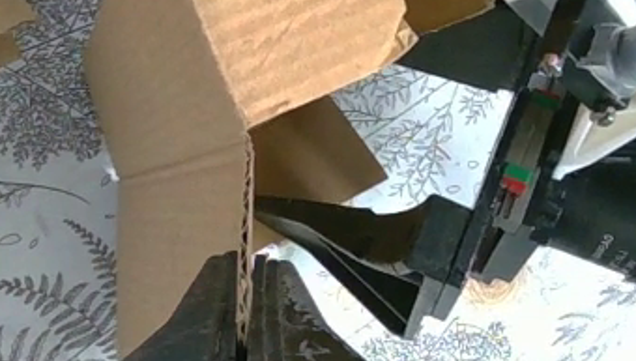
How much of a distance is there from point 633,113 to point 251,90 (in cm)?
11.2

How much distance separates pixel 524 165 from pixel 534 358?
0.724 feet

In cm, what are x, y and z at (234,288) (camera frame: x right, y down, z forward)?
(-1.2, 1.6, 11.9)

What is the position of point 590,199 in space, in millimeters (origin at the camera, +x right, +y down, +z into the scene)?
(79, 5, 241)

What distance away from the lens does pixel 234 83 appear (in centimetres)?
13.7

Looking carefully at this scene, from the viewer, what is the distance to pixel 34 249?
30.8 cm

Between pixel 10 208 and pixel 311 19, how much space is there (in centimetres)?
20.3

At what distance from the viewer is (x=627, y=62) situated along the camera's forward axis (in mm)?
179

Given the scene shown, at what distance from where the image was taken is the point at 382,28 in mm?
148

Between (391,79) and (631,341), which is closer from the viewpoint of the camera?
(391,79)

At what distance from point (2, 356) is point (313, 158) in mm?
147

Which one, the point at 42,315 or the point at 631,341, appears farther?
the point at 631,341

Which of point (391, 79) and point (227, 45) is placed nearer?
point (227, 45)

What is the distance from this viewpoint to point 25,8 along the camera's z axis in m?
0.248

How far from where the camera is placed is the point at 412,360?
383 millimetres

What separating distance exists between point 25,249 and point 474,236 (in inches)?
7.10

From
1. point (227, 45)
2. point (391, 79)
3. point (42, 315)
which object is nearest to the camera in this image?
point (227, 45)

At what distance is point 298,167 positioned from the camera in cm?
33.1

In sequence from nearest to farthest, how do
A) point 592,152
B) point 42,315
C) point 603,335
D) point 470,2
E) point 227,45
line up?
point 227,45
point 470,2
point 592,152
point 42,315
point 603,335

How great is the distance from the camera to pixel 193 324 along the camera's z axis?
103 mm

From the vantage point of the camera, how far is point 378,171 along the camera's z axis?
13.95 inches

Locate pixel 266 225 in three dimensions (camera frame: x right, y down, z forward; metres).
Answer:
(-0.020, 0.017, 0.308)
